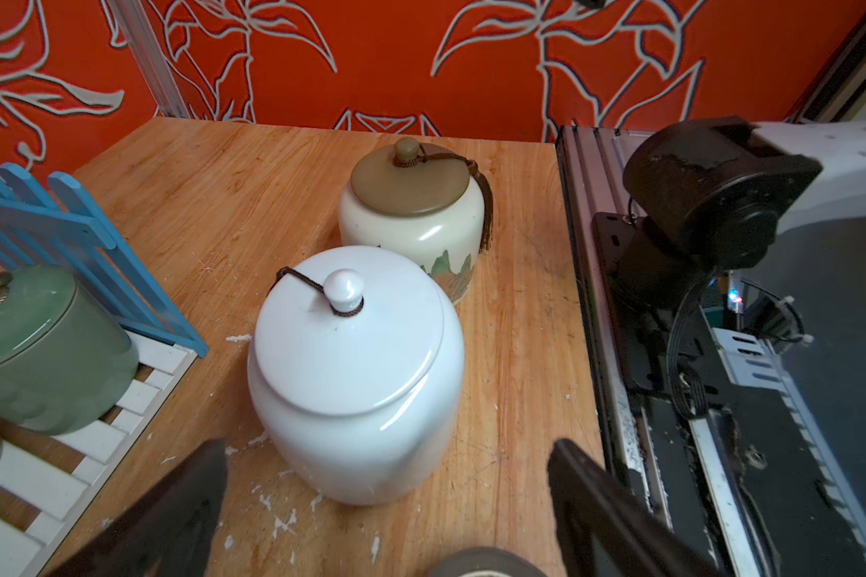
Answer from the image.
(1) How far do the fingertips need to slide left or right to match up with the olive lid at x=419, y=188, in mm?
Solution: 28 millimetres to the right.
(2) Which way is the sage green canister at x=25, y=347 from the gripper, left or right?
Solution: Left.
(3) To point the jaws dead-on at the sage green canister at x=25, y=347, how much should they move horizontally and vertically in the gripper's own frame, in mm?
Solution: 206 millimetres to the left / 44 millimetres down.
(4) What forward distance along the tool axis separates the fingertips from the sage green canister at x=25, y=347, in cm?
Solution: Approx. 9.4 centimetres.
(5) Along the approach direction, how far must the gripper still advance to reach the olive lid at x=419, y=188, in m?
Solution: Approx. 0.197 metres.
